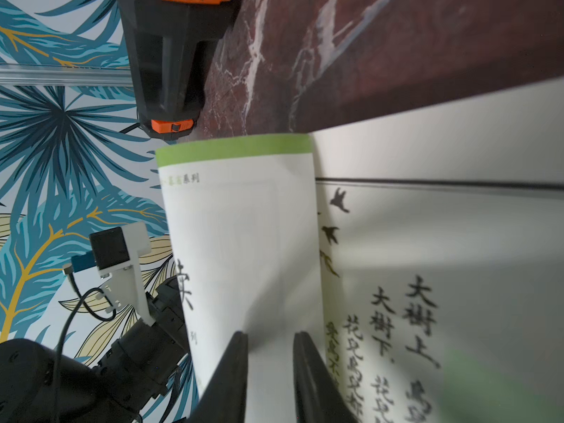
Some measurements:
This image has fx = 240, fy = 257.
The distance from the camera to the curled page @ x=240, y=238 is 0.096 m.
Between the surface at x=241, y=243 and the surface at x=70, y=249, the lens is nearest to the surface at x=241, y=243.
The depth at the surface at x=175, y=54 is 0.185 m.
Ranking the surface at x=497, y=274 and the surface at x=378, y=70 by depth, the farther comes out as the surface at x=378, y=70.
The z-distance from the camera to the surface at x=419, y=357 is 0.084 m.
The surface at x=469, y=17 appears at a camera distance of 0.062 m.
